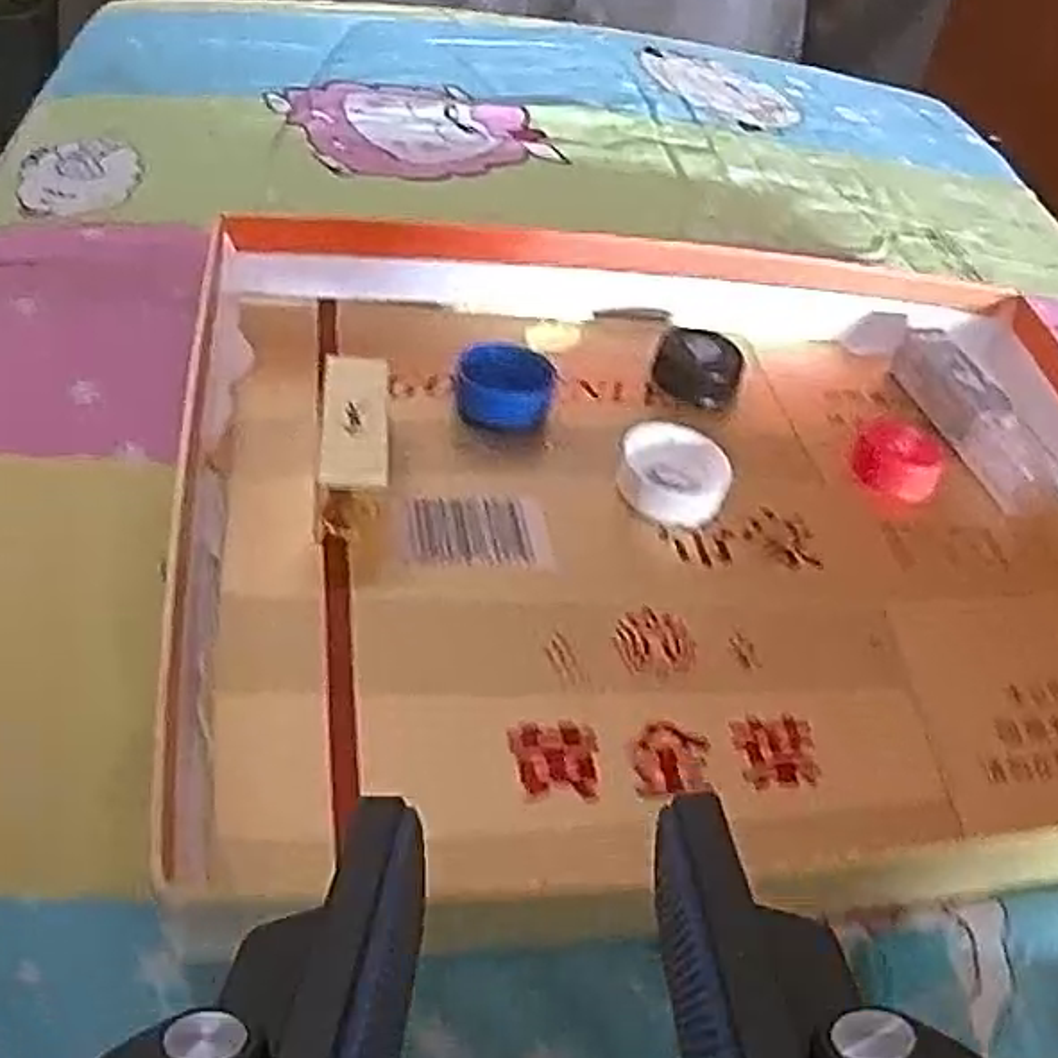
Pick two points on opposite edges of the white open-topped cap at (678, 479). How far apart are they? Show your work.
Actual size ≈ 3.3 cm
Edges: (619, 450), (725, 503)
Size in pixels = √((725 - 619)² + (503 - 450)²) = 119 px
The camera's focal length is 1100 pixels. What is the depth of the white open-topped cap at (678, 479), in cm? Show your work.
Distance = focal length × actual size / size in pixels = 1100 × 3.3 / 119 = 30.5 cm
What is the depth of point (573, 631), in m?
0.270
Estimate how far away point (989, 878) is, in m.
0.231
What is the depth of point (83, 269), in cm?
34.6
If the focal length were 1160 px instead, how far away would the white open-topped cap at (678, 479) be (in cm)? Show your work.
Distance = focal length × actual size / size in pixels = 1160 × 3.3 / 119 = 32.2 cm
